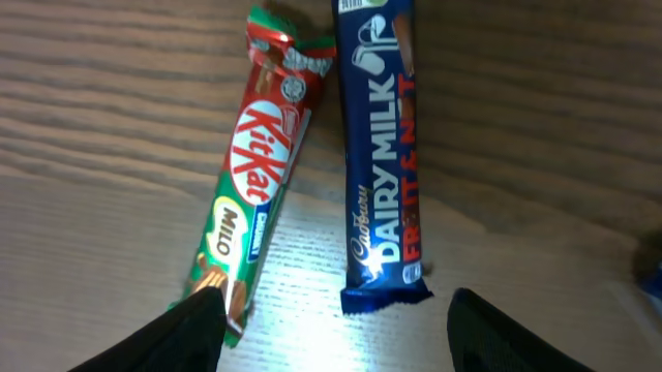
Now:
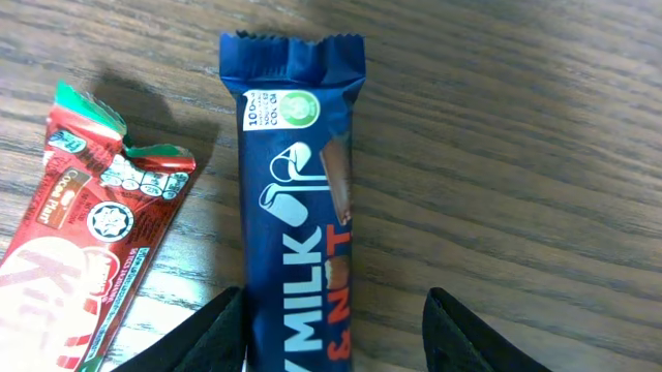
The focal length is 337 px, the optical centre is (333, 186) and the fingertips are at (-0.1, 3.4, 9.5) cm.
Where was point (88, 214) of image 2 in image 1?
[280, 85]
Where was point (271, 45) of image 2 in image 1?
out of view
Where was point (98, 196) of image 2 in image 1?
[284, 74]
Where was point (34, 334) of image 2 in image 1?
[260, 159]
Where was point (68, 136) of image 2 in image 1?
[260, 41]
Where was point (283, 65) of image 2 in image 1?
out of view
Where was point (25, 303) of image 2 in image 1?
[253, 140]
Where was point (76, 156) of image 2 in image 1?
[267, 52]
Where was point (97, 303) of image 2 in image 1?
[289, 141]
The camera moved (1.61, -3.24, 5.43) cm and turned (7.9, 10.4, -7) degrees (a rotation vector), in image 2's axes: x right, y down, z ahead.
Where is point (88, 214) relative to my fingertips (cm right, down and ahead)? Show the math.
In image 1: (280, 85)
Lens distortion: small
Corrected for the turn = (280, 85) rotated by (-7.9, -10.4, 7) degrees = (228, 121)
Shift in x = 228 - 88 = 140 px
Pixels from centre = 228 - 333 = -105 px
Depth = (focal length * move right - pixels from centre * move ahead) / shift = (337 * 1.61 - (-105) * 5.43) / 140 = (542.57 - (-570.15)) / 140 = 1112.72 / 140 = 7.9 cm
Right of the camera = (x - centre x) * depth / focal length = (88 - 333) * 7.9 / 337 = -5.7 cm
Down from the camera = (y - centre y) * depth / focal length = (214 - 186) * 7.9 / 337 = 0.7 cm
Offset = (right, down, depth) - fingertips = (-5.7, 0.7, 7.9) - (-0.1, 3.4, 9.5) = (-5.6, -2.7, -1.6) cm
Is that point where the fingertips would close? no
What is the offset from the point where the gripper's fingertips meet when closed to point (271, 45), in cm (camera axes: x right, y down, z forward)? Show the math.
In image 1: out of view, so can't triangulate
Depth: about 8.3 cm
Right of the camera = (x - centre x) * depth / focal length = (271 - 333) * 8.3 / 337 = -1.5 cm
Down from the camera = (y - centre y) * depth / focal length = (45 - 186) * 8.3 / 337 = -3.5 cm
Offset = (right, down, depth) - fingertips = (-1.5, -3.5, 8.3) - (-0.1, 3.4, 9.5) = (-1.4, -6.9, -1.2) cm
Is that point where the fingertips would close? no
